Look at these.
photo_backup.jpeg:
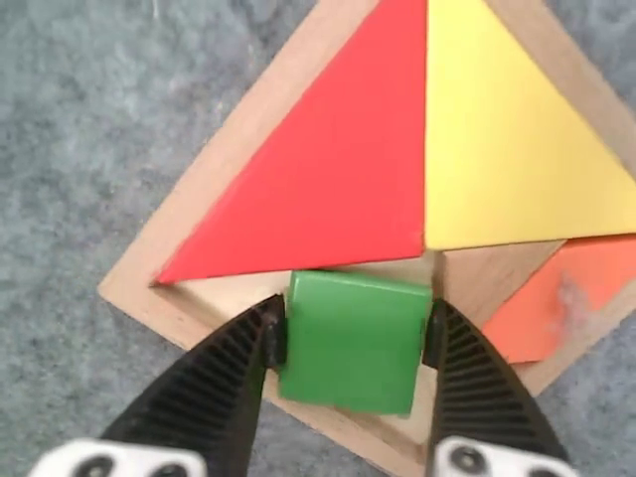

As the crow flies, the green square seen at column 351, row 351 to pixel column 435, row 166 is 6 centimetres.
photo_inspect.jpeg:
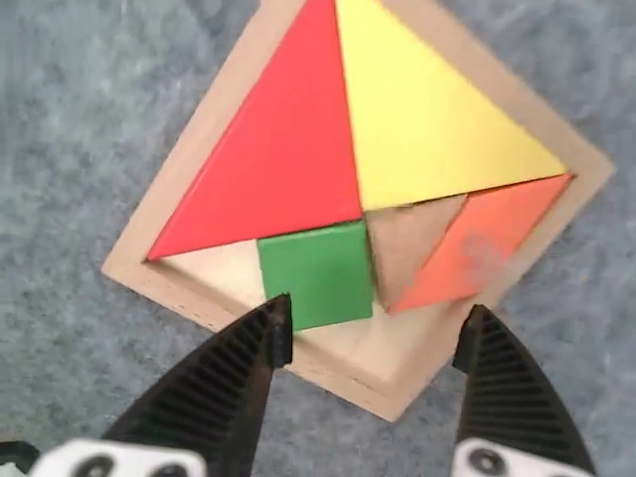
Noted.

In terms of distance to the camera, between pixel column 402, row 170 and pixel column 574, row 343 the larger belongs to pixel column 574, row 343.
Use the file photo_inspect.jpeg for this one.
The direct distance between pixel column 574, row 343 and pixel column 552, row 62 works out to 12 centimetres.
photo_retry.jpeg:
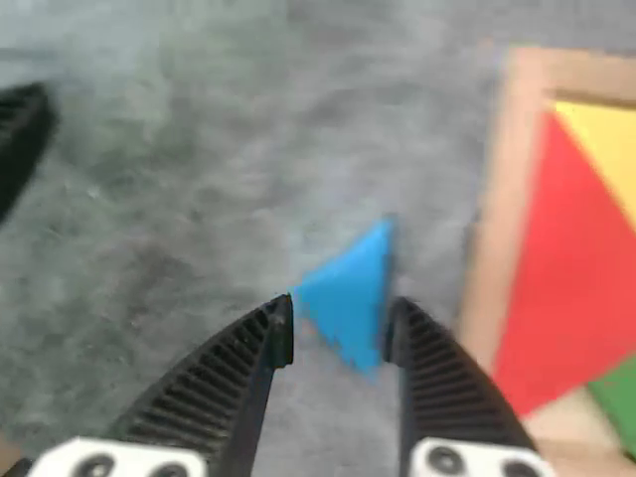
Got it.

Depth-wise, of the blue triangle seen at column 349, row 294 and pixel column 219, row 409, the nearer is pixel column 219, row 409.
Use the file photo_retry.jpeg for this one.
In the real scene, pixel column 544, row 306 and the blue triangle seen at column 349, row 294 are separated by 6 centimetres, point to point.
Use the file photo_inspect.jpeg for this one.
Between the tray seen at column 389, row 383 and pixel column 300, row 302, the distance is 6 centimetres.
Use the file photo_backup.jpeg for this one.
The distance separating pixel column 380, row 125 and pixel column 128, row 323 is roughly 9 centimetres.
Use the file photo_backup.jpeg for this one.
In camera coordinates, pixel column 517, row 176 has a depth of 13 centimetres.
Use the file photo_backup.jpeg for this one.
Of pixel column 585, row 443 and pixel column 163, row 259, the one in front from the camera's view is pixel column 163, row 259.
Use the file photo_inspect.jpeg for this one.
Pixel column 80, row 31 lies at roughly 13 centimetres from the camera.
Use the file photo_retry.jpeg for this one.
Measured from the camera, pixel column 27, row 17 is 15 centimetres away.
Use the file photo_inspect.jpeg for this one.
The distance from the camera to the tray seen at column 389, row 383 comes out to 19 centimetres.
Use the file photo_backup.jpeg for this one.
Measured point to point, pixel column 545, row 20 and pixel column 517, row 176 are 4 centimetres apart.
